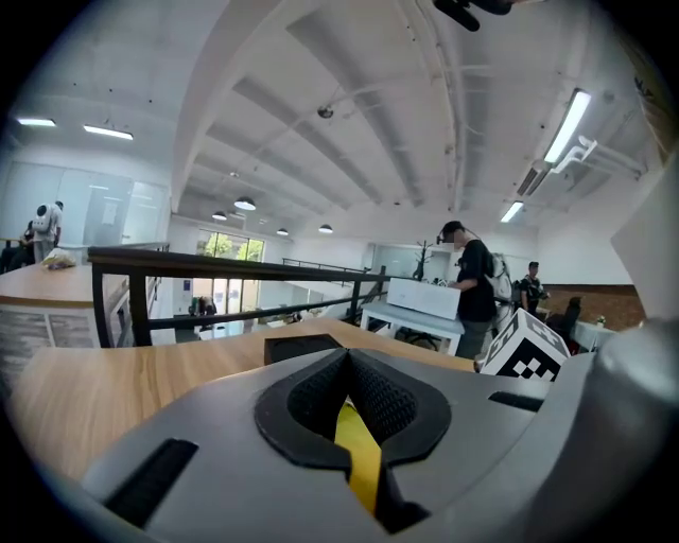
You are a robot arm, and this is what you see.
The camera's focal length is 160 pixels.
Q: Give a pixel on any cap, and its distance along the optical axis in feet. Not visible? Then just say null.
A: x=453, y=227, 4.1 ft
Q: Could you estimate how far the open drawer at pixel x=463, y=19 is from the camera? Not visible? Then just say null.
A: null
